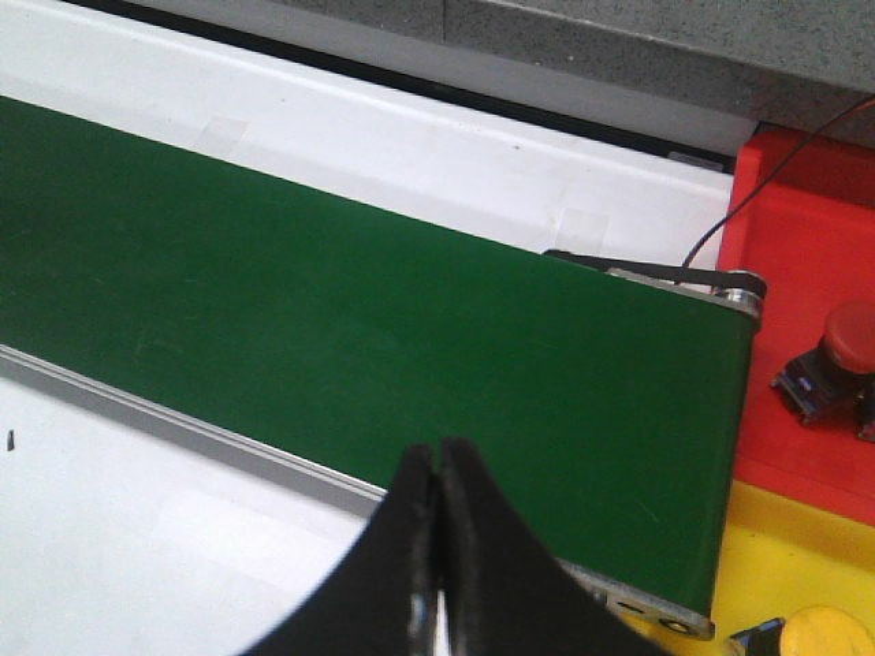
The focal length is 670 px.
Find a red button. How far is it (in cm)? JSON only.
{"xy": [849, 335], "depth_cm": 32.4}
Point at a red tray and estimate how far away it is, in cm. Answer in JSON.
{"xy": [807, 235], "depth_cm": 44.6}
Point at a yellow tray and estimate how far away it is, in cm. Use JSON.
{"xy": [790, 556], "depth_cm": 34.3}
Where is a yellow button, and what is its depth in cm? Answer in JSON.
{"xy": [822, 629], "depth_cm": 25.8}
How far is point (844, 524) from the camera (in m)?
0.325
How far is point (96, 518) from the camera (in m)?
0.362
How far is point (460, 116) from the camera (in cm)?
51.4
